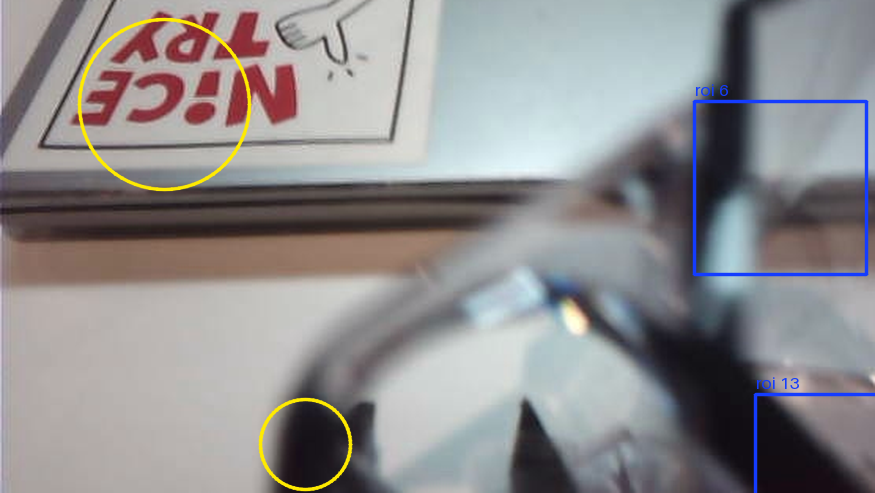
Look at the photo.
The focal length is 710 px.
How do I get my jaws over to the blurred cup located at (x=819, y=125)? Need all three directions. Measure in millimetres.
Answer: right by 74, up by 8, forward by 73
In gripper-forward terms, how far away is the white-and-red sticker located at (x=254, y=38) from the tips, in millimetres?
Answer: 98
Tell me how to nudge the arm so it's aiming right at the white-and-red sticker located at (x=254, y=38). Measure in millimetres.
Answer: left by 55, up by 17
